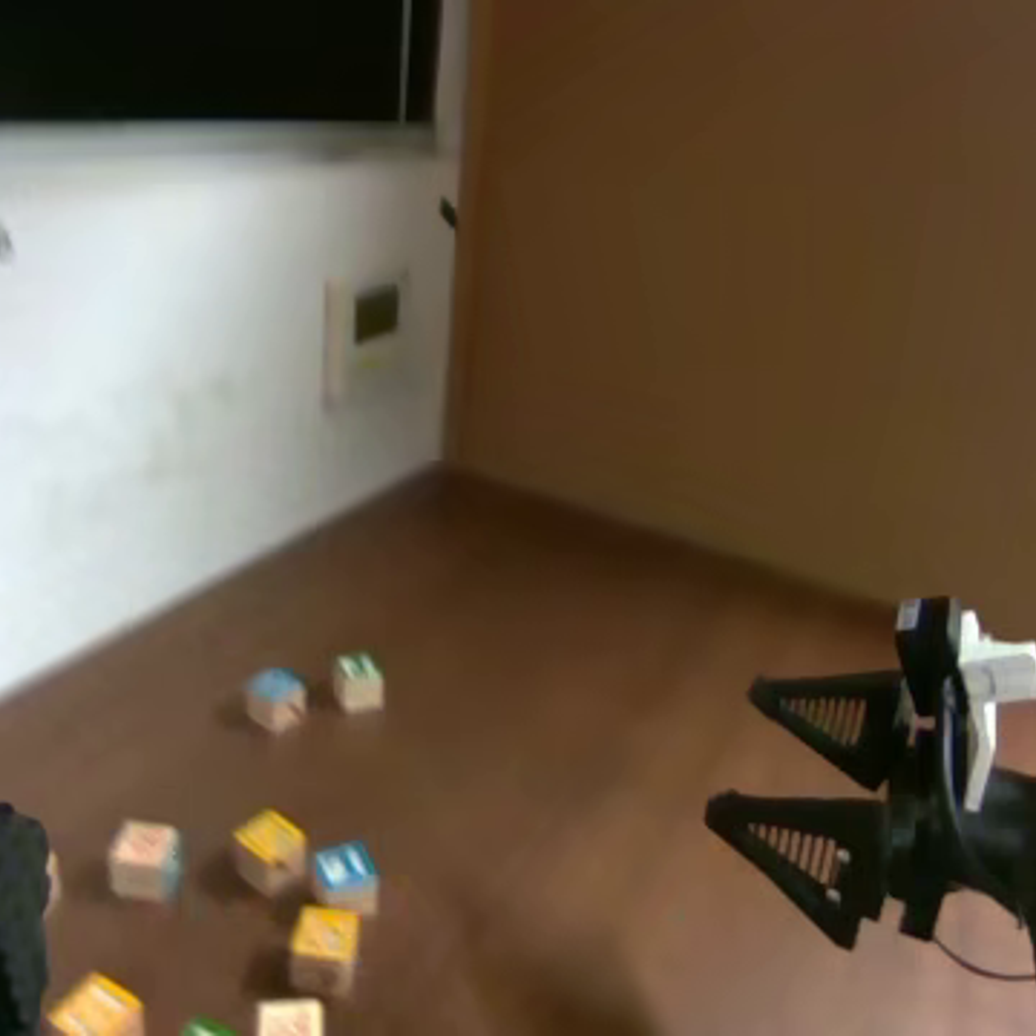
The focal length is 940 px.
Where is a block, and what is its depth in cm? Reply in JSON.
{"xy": [266, 844], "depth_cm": 55.9}
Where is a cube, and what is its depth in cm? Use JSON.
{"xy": [343, 864], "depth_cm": 55.2}
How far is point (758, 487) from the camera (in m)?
1.028
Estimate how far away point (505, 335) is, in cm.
111.2
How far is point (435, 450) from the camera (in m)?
1.198
